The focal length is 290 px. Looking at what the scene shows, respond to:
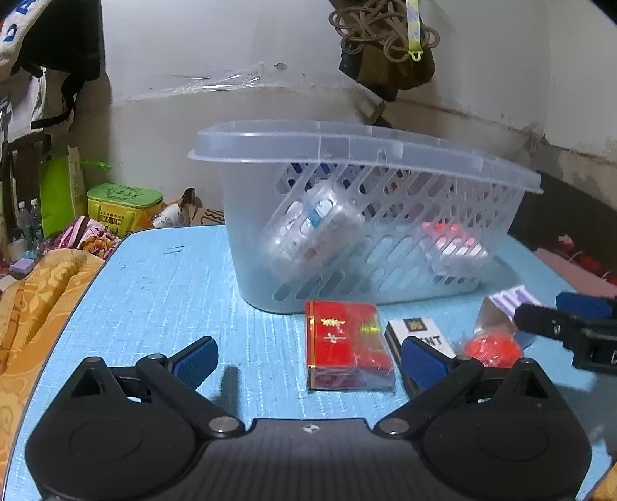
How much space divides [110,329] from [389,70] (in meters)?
0.808

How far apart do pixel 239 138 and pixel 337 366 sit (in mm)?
126

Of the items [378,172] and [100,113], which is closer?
[378,172]

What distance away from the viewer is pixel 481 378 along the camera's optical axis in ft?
0.246

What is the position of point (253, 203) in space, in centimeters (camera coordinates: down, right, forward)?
(-2.7, -3.1, 16.0)

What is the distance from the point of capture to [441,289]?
0.235 metres

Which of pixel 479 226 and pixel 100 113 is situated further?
pixel 100 113

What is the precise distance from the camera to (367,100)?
886 millimetres

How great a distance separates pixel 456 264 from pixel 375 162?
133 millimetres

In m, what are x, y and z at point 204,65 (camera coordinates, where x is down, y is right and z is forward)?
(-0.623, -0.340, 0.772)

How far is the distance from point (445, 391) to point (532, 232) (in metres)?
1.283

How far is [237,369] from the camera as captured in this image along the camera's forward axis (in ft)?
0.532

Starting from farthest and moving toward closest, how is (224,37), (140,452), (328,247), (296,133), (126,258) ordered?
(224,37) → (126,258) → (328,247) → (296,133) → (140,452)

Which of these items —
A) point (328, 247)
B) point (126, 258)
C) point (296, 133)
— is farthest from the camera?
point (126, 258)

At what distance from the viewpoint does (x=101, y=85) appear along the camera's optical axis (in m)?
0.717

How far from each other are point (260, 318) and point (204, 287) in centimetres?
6.3

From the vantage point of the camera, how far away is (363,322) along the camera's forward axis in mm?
167

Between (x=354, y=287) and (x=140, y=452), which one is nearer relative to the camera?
(x=140, y=452)

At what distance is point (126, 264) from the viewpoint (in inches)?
10.12

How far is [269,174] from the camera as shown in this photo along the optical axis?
5.84 inches

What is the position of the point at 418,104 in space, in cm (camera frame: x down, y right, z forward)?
(-53.6, 39.6, 89.8)

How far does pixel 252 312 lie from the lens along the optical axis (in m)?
0.212

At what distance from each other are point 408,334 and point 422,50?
2.348 ft
